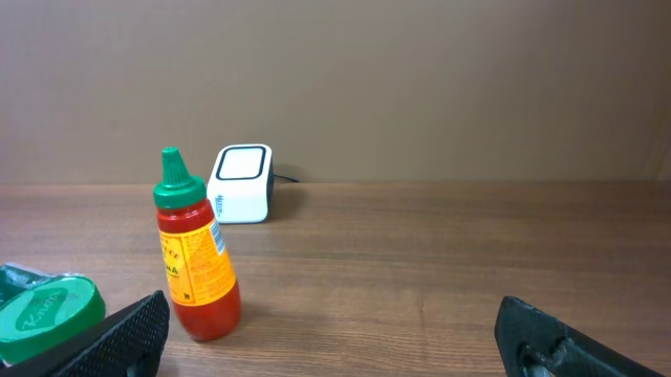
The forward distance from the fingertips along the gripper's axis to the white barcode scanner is 40cm.
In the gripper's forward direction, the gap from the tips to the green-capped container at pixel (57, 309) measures 12cm.
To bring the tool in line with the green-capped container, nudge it left.
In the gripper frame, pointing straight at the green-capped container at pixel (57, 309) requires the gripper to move down.
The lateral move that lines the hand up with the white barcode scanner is 14cm left.
